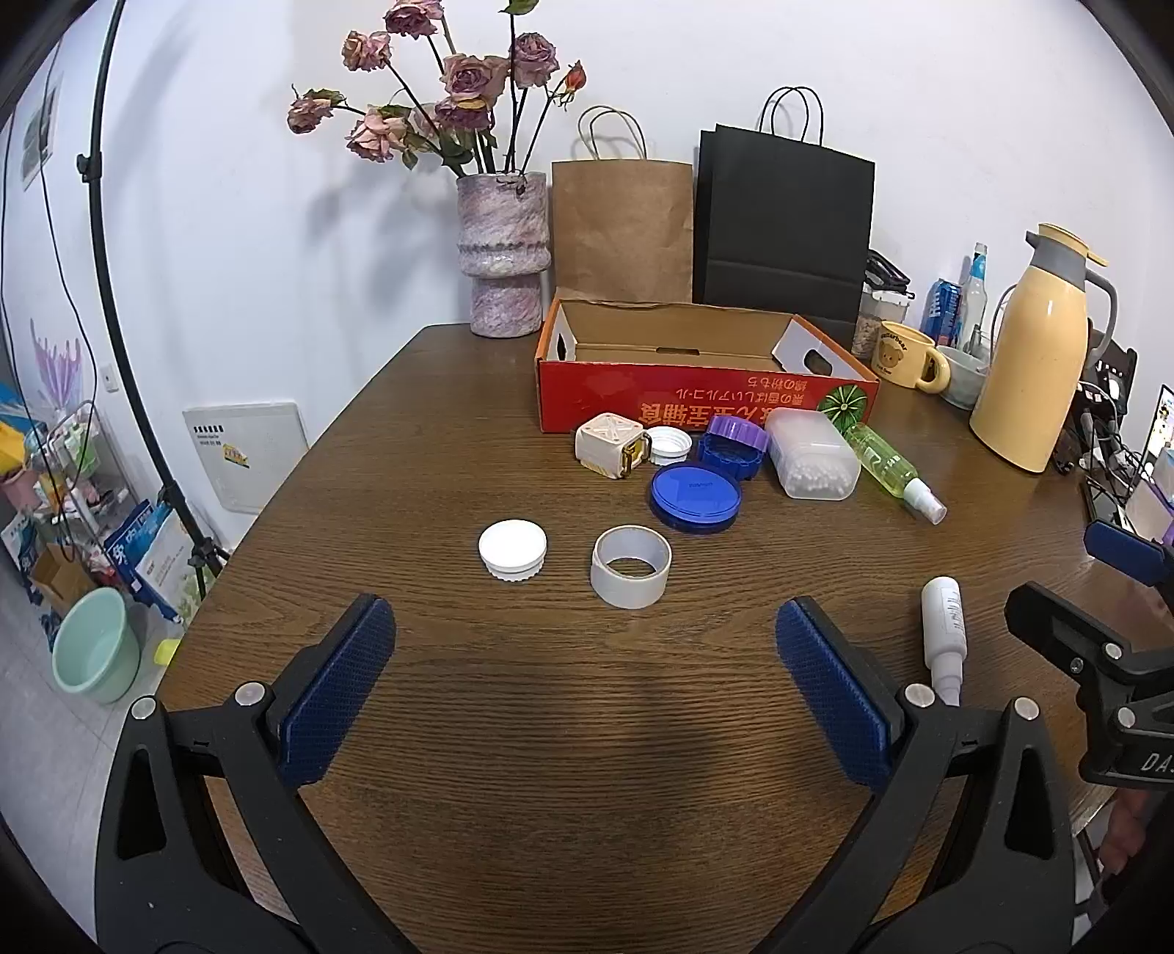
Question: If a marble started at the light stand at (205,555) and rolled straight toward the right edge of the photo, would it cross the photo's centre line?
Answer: Yes.

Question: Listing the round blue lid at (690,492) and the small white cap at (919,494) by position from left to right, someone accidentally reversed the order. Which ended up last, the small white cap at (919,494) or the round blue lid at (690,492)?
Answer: The round blue lid.

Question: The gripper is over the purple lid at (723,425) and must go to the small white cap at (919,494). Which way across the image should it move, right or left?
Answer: Right.

